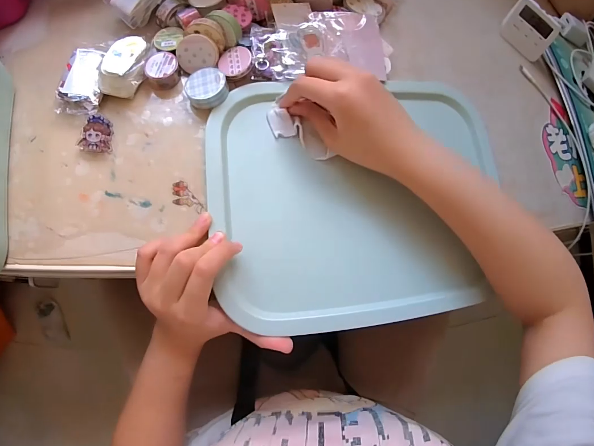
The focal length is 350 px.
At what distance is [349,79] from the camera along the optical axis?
263mm

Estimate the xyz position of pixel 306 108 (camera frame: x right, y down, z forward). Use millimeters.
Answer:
(11, -106, 316)

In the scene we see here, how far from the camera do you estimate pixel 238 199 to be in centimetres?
31.1

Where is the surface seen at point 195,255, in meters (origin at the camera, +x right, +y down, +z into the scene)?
(-0.075, 0.024, 0.253)

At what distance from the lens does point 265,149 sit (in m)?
0.32

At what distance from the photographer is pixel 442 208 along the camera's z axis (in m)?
0.29

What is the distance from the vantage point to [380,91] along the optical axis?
278 millimetres

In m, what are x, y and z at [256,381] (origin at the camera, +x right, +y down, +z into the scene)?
(-0.050, 0.227, 0.463)

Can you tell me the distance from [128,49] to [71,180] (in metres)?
0.15

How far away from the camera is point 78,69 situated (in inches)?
11.77

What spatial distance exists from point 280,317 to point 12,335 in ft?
3.46

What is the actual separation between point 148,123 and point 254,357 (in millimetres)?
386

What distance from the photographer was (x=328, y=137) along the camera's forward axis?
0.31 metres

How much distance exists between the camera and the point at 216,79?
0.31 meters

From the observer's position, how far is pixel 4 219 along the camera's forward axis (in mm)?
264

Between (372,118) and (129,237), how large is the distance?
0.771ft

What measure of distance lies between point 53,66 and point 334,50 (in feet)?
1.07
